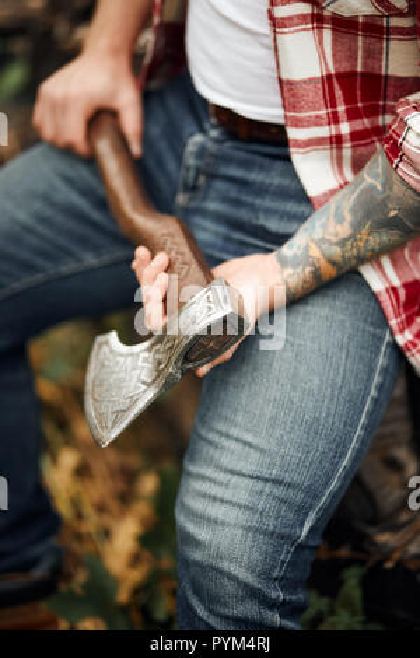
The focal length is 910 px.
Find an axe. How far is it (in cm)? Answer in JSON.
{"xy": [182, 329], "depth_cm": 83.8}
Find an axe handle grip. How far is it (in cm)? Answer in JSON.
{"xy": [142, 206], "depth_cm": 99.1}
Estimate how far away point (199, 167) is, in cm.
99.6
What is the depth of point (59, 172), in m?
1.10
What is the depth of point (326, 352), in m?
0.89
